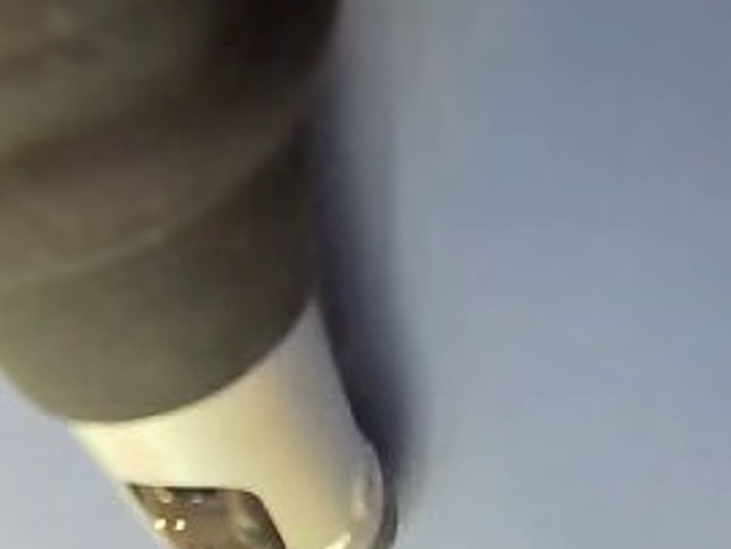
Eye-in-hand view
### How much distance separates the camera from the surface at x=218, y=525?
0.090 meters

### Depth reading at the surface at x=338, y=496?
0.106 meters

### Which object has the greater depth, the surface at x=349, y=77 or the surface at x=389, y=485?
the surface at x=389, y=485

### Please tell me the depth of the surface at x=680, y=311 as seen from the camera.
0.099 meters

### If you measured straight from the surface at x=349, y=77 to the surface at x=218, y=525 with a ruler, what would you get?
0.051 meters

